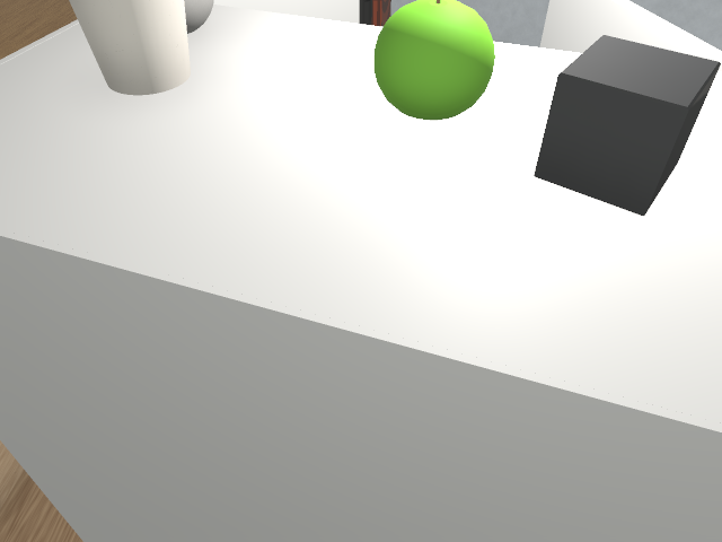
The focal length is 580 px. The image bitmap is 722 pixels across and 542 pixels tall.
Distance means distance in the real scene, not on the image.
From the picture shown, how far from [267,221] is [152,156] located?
9.6cm

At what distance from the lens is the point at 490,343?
0.235 meters

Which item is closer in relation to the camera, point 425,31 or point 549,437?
point 549,437

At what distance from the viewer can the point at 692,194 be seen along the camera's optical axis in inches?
12.14

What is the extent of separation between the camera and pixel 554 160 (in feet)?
1.006

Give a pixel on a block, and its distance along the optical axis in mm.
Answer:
[623, 121], 273 mm

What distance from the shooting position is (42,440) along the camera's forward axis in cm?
47.6

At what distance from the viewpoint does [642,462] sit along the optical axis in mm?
231

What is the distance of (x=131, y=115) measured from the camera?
37.3 cm

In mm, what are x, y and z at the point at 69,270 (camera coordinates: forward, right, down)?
(285, -143, 0)

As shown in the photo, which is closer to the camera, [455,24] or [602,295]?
[602,295]

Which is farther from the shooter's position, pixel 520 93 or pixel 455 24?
pixel 520 93

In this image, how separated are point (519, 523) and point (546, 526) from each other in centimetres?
1.4

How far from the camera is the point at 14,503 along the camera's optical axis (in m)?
0.880

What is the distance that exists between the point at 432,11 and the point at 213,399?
0.813 ft

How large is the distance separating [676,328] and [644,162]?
8.5cm

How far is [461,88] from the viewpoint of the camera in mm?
329

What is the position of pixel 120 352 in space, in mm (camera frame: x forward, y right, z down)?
(324, -135, 46)
